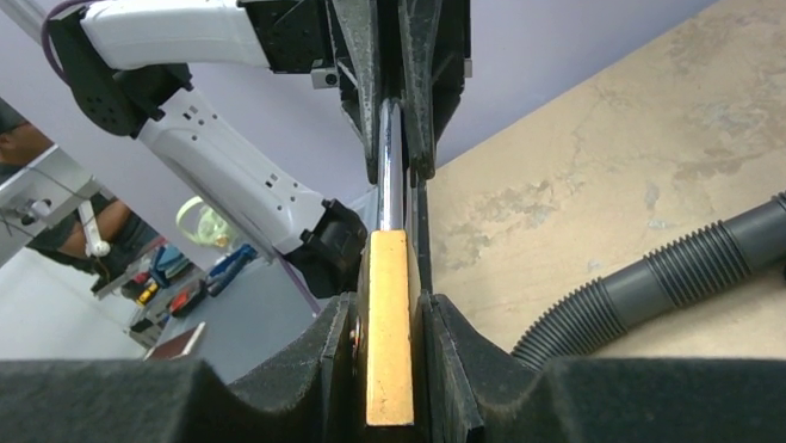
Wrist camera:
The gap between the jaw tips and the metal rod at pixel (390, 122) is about 6.6 cm.
